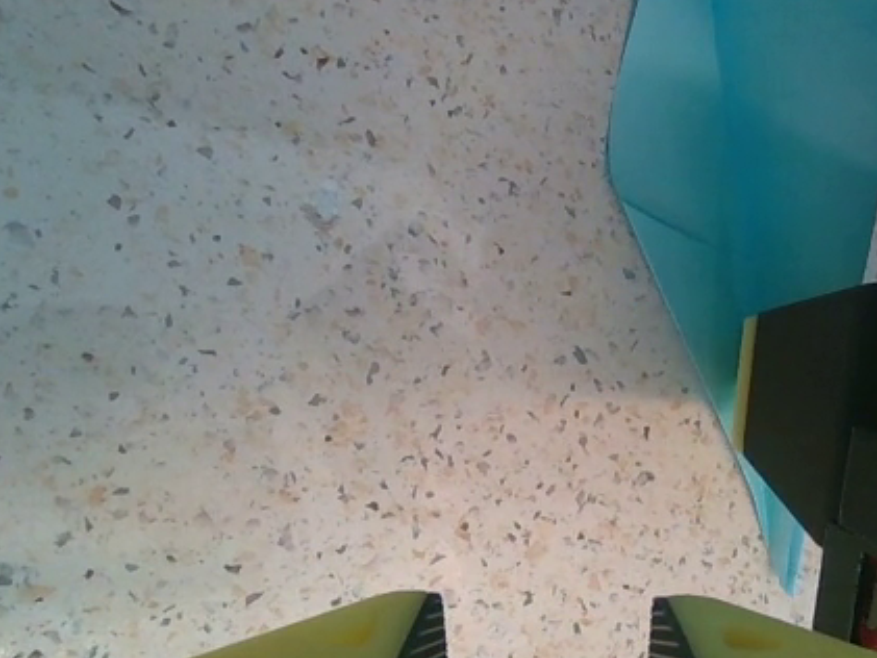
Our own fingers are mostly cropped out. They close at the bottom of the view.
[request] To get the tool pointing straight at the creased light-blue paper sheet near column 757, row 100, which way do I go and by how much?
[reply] right: 2.2 inches, then up: 1.1 inches
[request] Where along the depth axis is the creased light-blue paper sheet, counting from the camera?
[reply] about 8.8 inches
